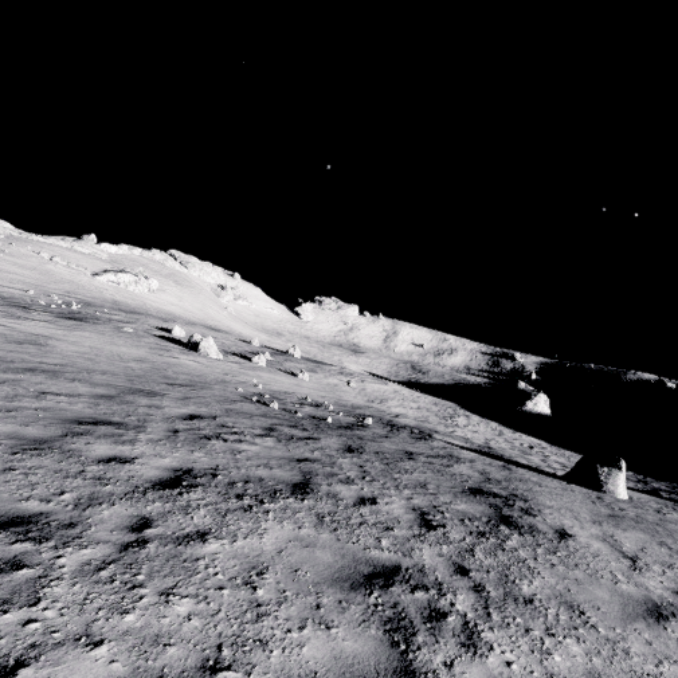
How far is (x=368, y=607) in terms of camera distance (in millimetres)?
4249

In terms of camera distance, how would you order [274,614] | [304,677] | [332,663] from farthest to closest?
[274,614], [332,663], [304,677]

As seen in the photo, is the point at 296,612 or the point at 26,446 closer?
the point at 296,612

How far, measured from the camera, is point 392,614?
426 centimetres

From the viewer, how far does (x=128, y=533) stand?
14.1ft

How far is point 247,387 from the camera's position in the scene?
1847 centimetres

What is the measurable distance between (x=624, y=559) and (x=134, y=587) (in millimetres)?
8442

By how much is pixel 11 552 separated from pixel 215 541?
6.37ft

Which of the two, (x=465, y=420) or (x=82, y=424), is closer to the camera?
(x=82, y=424)

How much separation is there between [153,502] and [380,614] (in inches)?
118

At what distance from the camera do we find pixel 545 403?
40675 millimetres

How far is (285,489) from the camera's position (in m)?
6.85

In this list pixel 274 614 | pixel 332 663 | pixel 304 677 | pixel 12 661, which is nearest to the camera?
pixel 12 661

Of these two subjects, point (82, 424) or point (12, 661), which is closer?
point (12, 661)

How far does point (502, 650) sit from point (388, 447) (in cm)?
867

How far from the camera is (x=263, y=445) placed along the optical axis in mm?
9272

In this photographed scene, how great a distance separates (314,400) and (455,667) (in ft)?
54.7

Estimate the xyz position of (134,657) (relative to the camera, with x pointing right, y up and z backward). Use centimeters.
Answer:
(-145, -227, -282)

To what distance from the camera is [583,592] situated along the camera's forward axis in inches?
238

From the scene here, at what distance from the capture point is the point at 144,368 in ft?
52.6

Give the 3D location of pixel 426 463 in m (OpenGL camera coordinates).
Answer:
(2.35, -3.51, -11.89)

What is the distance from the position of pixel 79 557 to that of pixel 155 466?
8.70 ft

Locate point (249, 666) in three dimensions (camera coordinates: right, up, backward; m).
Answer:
(-0.68, -2.47, -3.05)
